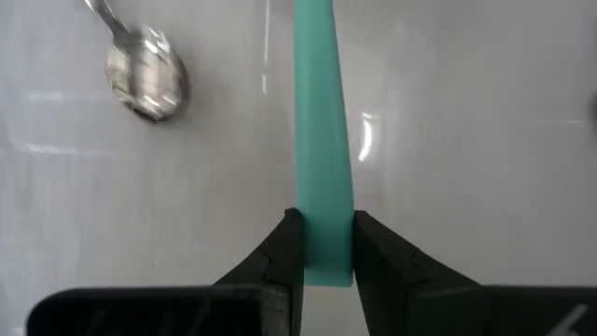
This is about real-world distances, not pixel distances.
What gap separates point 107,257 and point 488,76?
0.775 ft

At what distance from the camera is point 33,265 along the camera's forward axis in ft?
0.54

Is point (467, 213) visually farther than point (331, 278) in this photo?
Yes

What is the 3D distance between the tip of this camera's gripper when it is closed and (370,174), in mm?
70

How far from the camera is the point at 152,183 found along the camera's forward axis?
0.17m

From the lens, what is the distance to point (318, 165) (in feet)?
0.32

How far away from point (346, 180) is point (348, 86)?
0.281 ft

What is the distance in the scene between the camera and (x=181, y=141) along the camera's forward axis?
0.537 feet

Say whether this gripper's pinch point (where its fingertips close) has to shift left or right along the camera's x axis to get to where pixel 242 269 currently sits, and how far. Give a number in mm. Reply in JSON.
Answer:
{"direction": "left", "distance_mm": 23}

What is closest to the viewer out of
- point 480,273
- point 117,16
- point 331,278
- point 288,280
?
point 288,280

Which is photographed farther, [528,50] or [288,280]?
[528,50]

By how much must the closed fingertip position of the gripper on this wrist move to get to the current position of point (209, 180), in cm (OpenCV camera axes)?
(-6.1, -1.4, 5.7)

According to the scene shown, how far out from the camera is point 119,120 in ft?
0.53

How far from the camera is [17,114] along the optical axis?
15.8cm

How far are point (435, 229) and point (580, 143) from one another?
9.9 cm

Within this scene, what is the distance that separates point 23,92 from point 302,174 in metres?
0.16

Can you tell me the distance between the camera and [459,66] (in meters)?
0.17

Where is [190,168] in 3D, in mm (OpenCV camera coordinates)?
(-60, -1, 165)

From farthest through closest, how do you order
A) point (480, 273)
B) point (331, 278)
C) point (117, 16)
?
point (480, 273), point (117, 16), point (331, 278)

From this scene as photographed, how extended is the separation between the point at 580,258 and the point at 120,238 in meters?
0.27

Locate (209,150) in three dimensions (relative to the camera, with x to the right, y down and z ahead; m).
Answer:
(-0.050, -0.011, 0.165)

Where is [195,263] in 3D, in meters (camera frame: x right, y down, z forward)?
(-0.060, 0.052, 0.170)

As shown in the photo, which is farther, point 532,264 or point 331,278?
point 532,264

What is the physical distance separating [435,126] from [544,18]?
0.09 meters

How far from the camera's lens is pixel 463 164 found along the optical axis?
172 mm

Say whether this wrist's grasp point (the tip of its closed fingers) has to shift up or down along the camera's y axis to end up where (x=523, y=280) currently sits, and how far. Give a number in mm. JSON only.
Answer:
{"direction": "down", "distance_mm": 47}

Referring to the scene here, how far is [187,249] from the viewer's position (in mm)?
169
